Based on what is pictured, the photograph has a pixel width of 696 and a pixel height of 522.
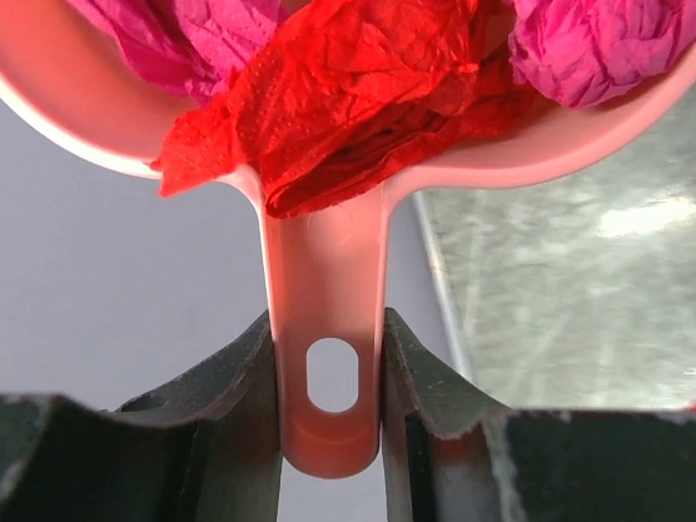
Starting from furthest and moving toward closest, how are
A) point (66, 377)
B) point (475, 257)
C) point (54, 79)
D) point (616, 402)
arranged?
point (475, 257) → point (616, 402) → point (66, 377) → point (54, 79)

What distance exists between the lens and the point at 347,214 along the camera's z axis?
0.103 meters

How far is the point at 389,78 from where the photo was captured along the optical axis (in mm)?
84

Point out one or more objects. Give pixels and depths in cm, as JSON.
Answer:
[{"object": "pink plastic dustpan", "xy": [329, 254], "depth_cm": 10.7}]

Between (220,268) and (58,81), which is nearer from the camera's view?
(58,81)

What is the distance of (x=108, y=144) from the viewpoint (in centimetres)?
9.8

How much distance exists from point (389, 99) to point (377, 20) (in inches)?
0.52

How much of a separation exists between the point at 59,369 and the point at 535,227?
37.0 cm

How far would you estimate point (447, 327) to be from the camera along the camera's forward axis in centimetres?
49.6

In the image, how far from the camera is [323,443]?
0.123 metres

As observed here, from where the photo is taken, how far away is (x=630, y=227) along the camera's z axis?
1.230ft

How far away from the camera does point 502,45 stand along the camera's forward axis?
0.098 meters

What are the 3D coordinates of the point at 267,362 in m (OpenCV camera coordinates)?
(-0.017, 0.021, 0.103)

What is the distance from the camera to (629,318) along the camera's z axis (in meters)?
0.381

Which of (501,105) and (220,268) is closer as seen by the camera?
(501,105)

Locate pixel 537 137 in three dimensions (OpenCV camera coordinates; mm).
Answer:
(39, -26, 100)

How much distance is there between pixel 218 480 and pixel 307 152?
0.056m

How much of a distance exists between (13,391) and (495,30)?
283mm
